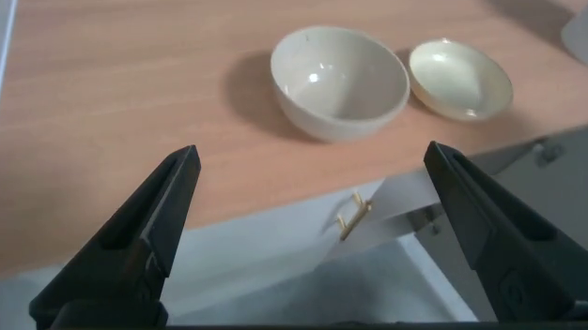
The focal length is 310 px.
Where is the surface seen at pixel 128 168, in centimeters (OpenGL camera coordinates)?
(-16.7, -0.3, -30.6)

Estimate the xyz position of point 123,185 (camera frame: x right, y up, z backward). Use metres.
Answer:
(-0.167, -0.020, -0.298)

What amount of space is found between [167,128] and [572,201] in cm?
74.3

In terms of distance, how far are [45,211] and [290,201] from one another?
22.7 cm

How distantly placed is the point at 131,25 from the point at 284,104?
240 mm

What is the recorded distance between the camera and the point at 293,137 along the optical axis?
0.350 m

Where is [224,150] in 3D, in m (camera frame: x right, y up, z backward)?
(-0.074, 0.016, -0.331)

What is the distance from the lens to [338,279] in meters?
0.994

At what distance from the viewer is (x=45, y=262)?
258mm

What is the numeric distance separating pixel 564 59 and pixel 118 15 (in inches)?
26.87

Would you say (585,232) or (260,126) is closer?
(260,126)

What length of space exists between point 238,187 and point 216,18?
0.816ft

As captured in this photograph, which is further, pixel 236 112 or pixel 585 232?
pixel 585 232

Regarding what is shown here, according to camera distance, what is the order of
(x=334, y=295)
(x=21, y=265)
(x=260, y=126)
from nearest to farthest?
(x=21, y=265), (x=260, y=126), (x=334, y=295)

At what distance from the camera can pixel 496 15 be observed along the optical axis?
526 mm

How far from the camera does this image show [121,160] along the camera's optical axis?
308 mm

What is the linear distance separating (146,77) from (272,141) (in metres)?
0.168

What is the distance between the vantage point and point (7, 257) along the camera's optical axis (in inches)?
10.00

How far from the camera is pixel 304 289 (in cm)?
96.4

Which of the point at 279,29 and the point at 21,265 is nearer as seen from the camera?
the point at 21,265

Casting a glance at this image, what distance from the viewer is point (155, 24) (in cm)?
39.6

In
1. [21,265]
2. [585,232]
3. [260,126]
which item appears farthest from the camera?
[585,232]

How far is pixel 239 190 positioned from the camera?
0.314 metres
